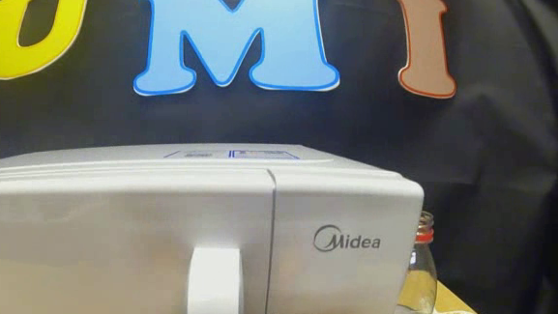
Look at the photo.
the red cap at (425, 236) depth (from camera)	17.6 centimeters
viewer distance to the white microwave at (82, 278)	11.3 centimeters
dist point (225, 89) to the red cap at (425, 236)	42.1 centimeters
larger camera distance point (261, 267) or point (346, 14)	point (346, 14)
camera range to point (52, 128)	48.5 centimeters
